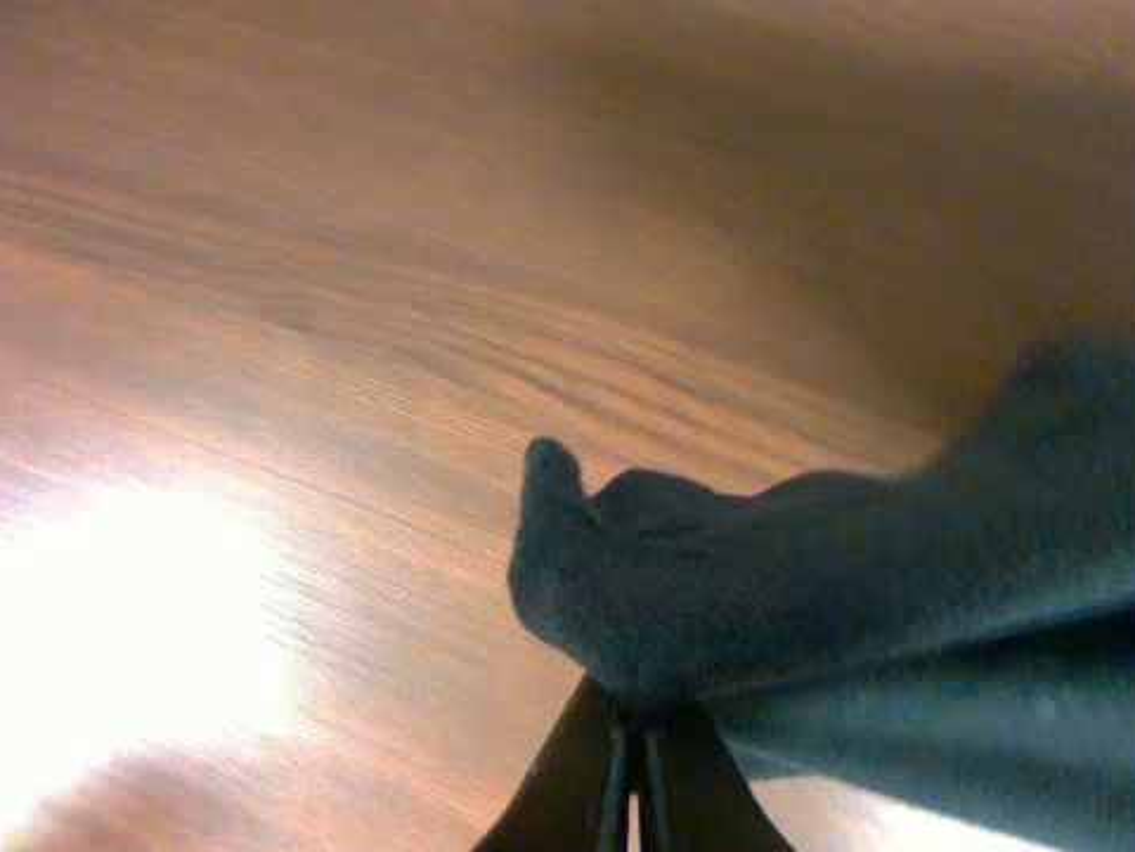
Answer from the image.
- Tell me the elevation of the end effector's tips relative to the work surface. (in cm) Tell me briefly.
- The drop is 20.4 centimeters.
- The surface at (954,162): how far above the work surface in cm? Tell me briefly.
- Its height is 0.0 centimeters.
